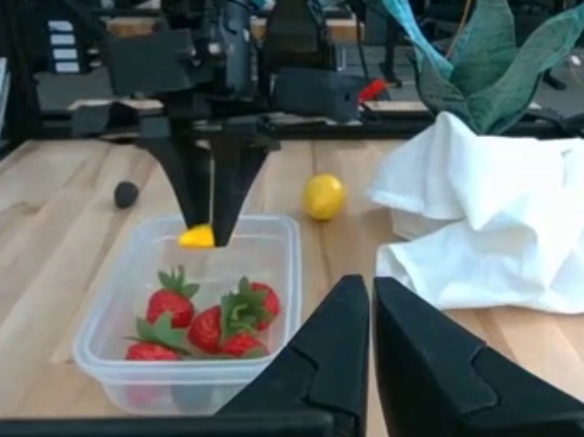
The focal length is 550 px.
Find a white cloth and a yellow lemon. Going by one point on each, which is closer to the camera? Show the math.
White cloth: pixel (503, 201), depth ~ 41.2 cm
Yellow lemon: pixel (326, 193), depth ~ 51.2 cm
Depths: 41.2 < 51.2
Closer: white cloth
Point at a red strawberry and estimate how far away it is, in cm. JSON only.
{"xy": [169, 301], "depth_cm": 35.4}
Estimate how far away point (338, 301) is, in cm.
9.2
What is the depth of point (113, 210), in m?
0.538
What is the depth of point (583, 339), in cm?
37.8
